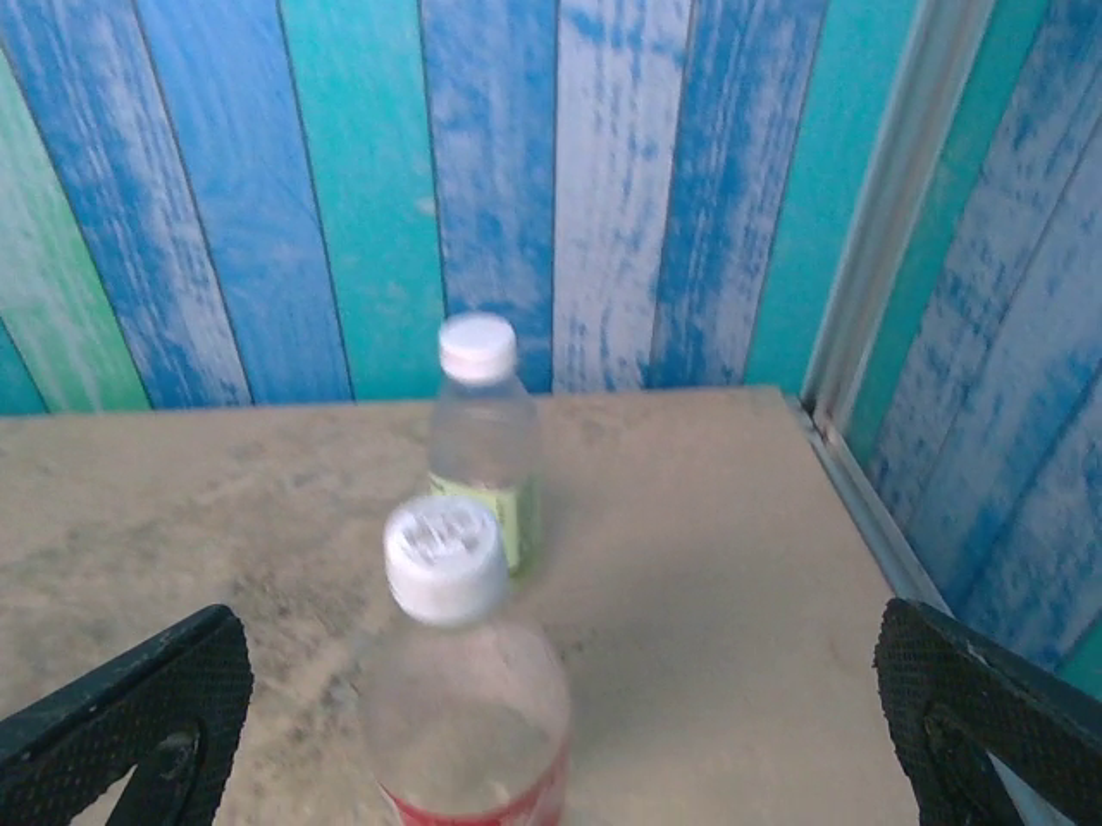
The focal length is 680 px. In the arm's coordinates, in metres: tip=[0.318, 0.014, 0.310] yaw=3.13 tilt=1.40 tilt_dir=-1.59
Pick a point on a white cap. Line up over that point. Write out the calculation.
White cap: at (445, 551)
Spot straight below the gripper: below the picture
Error right in the picture ≈ -0.028 m
Error up in the picture ≈ 0.056 m
Picture right, in the arm's axes = (cos(yaw), sin(yaw)) = (cos(3.13), sin(3.13)) = (-1.000, 0.012)
Picture up, in the arm's axes = (-sin(yaw), cos(yaw)) = (-0.012, -1.000)
Move = error right · picture right + error up · picture up = -0.028 · (-1.000, 0.012) + 0.056 · (-0.012, -1.000) = (0.027, -0.056) m
New position = tip + move = (0.318, 0.014) + (0.027, -0.056) = (0.345, -0.042) m
Length of the move = √(0.027² + (-0.056)²) = 0.062 m
Lined up already (within 0.02 m)? 0.062 ≥ 0.02, so no
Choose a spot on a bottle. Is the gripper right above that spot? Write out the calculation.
Bottle: at (484, 437)
Spot straight below the gripper: below the picture
Error right in the picture ≈ -0.038 m
Error up in the picture ≈ 0.227 m
Picture right, in the arm's axes = (cos(yaw), sin(yaw)) = (cos(3.13), sin(3.13)) = (-1.000, 0.012)
Picture up, in the arm's axes = (-sin(yaw), cos(yaw)) = (-0.012, -1.000)
Move = error right · picture right + error up · picture up = -0.038 · (-1.000, 0.012) + 0.227 · (-0.012, -1.000) = (0.035, -0.227) m
New position = tip + move = (0.318, 0.014) + (0.035, -0.227) = (0.353, -0.213) m
Length of the move = √(0.035² + (-0.227)²) = 0.230 m
Lined up (within 0.02 m)? 0.230 ≥ 0.02, so no
